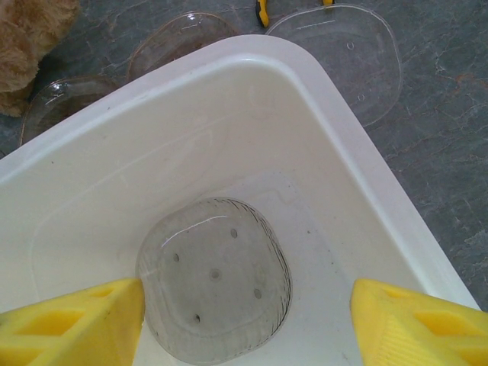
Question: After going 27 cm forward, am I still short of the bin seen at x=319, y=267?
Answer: No.

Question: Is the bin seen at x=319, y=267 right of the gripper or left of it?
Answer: Right.

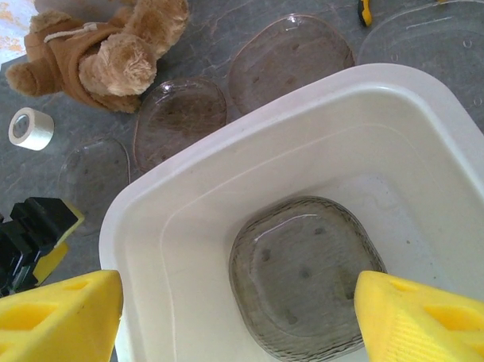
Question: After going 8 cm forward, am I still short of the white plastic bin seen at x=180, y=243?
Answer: Yes.

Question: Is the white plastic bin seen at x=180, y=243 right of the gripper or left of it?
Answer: Left.

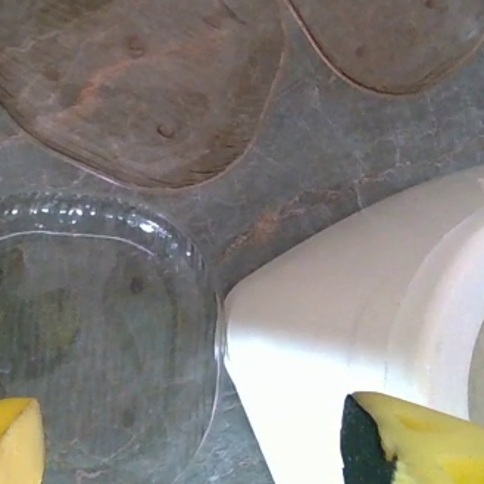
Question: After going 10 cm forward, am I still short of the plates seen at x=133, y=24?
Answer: Yes.

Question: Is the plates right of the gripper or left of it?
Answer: Left.

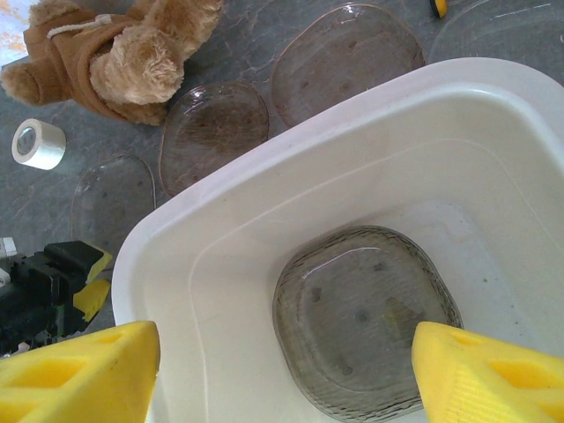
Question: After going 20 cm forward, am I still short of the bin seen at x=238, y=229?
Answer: No.

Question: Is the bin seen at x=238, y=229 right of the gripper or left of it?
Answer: Left.

